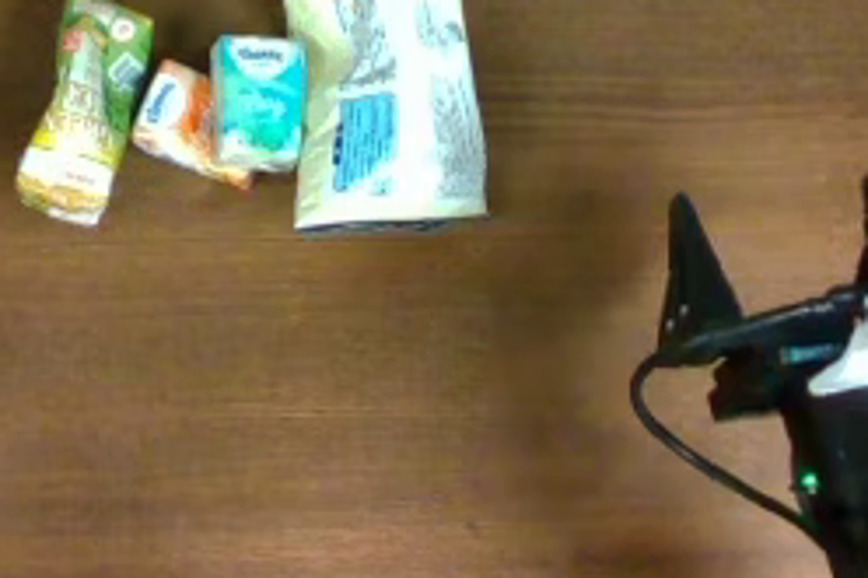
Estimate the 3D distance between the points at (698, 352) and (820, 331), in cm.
5.3
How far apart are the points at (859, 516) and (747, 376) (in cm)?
7.2
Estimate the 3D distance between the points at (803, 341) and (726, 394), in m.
0.048
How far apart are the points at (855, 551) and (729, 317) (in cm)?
10.8
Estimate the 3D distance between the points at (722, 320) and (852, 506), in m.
0.095
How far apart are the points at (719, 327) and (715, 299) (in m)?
0.014
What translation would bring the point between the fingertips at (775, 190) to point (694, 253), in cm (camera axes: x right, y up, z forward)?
-5.0, -2.5, -4.3
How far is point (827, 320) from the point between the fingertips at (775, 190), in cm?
8.6
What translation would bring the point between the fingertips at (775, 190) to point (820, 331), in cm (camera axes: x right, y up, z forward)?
-0.3, -5.5, -7.1
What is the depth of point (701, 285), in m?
0.713
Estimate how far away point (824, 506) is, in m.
0.691
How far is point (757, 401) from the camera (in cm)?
72.5
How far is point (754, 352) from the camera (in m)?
0.696
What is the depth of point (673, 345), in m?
0.730
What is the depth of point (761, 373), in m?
0.691
